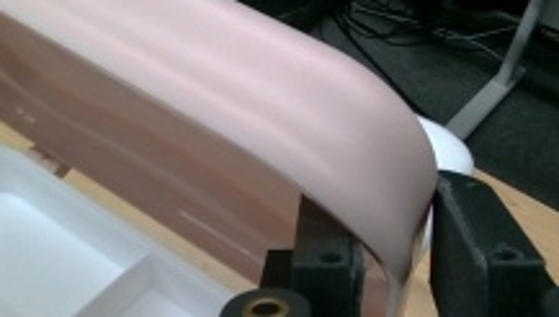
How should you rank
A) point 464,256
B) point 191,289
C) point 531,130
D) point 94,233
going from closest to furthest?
point 464,256 < point 191,289 < point 94,233 < point 531,130

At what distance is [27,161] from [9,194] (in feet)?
0.067

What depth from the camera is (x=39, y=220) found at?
0.272 metres

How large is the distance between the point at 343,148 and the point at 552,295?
0.116 feet

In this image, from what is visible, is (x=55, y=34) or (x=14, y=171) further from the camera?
(x=14, y=171)

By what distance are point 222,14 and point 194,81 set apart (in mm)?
13

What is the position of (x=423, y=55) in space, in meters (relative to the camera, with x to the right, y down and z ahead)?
(0.479, -0.341, 1.820)

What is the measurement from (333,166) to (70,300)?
19.6cm

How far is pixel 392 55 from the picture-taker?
5.917 feet

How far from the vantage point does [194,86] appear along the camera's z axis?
8.7 centimetres

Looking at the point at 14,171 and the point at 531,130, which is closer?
the point at 14,171

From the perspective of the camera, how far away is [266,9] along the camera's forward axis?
179.5 centimetres

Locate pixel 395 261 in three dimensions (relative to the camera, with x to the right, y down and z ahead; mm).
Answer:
(18, 16, 86)

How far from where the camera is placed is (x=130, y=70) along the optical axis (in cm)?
8.9

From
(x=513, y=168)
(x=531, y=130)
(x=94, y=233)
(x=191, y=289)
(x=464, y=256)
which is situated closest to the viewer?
(x=464, y=256)

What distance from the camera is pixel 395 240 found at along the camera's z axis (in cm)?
8.6

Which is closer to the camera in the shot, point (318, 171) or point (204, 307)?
point (318, 171)

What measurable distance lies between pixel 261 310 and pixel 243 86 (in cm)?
3.4

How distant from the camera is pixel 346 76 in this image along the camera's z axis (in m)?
0.088

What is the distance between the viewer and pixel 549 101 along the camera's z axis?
5.524ft

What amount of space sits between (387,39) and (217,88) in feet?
6.114

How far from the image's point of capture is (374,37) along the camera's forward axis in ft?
6.135

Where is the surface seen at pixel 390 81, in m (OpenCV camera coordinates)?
(0.341, -0.236, 1.692)
